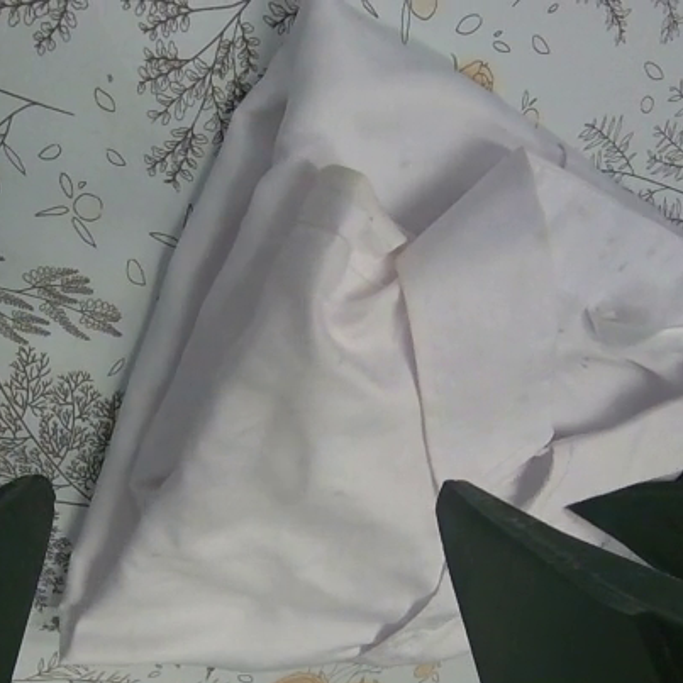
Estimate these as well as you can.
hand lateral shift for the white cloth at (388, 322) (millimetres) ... 43 to the right
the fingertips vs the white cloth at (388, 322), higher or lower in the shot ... lower
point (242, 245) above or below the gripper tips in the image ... above
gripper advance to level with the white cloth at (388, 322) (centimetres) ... 7
